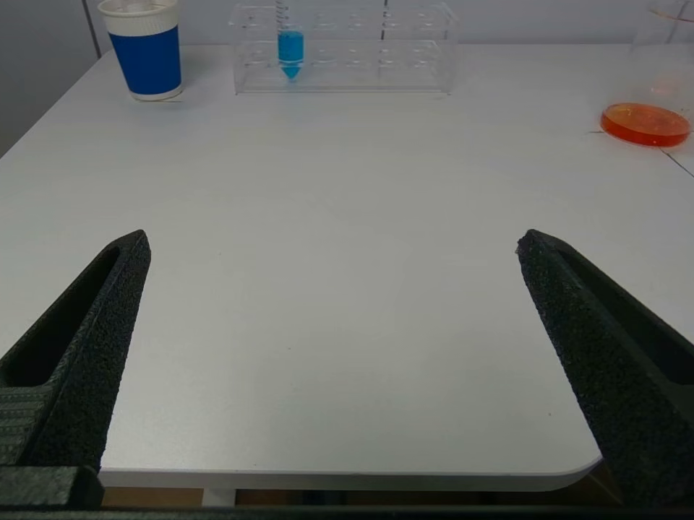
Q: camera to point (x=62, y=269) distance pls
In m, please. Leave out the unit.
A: 0.295
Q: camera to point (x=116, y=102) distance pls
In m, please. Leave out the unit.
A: 0.501
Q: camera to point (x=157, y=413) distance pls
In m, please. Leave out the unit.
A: 0.224
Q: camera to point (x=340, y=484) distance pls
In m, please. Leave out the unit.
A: 0.217
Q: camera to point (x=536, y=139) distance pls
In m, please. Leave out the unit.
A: 0.470
